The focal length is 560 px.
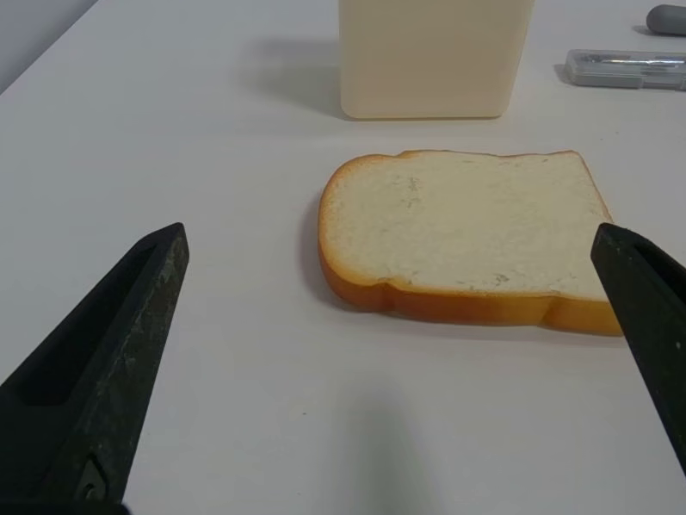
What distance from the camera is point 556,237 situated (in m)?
0.240

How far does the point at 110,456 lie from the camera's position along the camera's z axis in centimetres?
8.1

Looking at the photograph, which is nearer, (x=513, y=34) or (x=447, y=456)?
(x=447, y=456)

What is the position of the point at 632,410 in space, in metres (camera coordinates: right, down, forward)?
(0.105, 0.055, 0.200)

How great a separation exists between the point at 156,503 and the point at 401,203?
0.158m

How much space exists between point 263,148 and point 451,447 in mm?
211

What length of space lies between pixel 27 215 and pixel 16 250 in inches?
1.06

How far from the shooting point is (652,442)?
0.625 feet

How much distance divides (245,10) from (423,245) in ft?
1.242

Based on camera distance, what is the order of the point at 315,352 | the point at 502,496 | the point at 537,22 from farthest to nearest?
the point at 537,22 > the point at 315,352 > the point at 502,496

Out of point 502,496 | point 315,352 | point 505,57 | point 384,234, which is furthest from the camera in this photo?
point 505,57

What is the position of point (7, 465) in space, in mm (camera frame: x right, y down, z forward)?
(-40, 25, 65)

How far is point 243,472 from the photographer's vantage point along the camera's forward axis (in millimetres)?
184

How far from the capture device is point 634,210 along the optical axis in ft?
0.950

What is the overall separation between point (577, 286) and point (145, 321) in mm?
176

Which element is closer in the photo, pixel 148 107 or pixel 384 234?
pixel 384 234

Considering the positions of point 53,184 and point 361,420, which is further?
point 53,184

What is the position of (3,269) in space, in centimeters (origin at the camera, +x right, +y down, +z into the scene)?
(-15.7, 0.5, 25.5)

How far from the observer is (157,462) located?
18.6 centimetres

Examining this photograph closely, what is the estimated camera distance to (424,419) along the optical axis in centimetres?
19.8

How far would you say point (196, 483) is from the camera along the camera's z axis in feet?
0.595

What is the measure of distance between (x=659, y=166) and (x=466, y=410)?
0.213m

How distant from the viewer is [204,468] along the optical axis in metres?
0.185
